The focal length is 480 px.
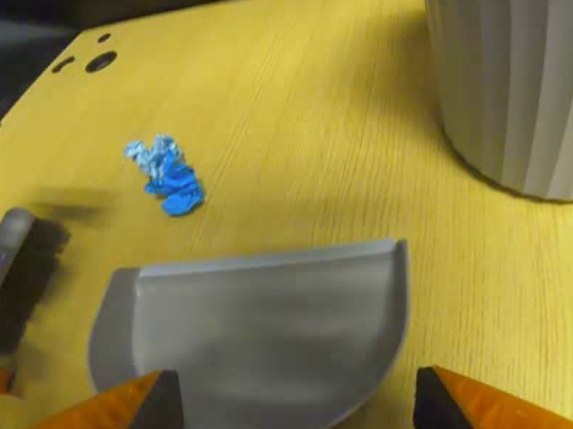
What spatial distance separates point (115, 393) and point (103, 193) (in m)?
0.320

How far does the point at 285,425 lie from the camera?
237 millimetres

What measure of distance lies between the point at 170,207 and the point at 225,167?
0.209 feet

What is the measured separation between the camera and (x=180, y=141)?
433 millimetres

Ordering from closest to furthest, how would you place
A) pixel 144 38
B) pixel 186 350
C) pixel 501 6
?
pixel 501 6 → pixel 186 350 → pixel 144 38

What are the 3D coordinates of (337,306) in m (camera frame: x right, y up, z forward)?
(0.031, -0.064, 0.275)

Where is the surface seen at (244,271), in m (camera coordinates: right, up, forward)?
(-0.028, -0.044, 0.308)

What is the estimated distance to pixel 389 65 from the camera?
1.390 feet

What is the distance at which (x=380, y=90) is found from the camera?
1.321ft

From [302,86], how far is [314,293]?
0.250 m

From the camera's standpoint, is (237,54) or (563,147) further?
(237,54)

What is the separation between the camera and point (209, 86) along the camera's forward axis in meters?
0.483

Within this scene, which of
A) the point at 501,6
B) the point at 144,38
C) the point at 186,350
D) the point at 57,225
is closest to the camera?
the point at 501,6

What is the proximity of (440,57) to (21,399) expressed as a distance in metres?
0.411

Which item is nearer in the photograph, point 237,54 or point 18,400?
point 18,400

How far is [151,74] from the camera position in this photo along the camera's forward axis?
0.538 meters

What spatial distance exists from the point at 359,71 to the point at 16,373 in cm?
43.7

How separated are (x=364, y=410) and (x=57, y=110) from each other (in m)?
0.548

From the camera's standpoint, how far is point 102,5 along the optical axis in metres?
0.608

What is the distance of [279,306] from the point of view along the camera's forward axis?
0.286 meters

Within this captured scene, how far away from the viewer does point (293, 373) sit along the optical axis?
256 millimetres

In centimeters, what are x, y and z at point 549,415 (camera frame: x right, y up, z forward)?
(7.2, -6.5, 10.2)
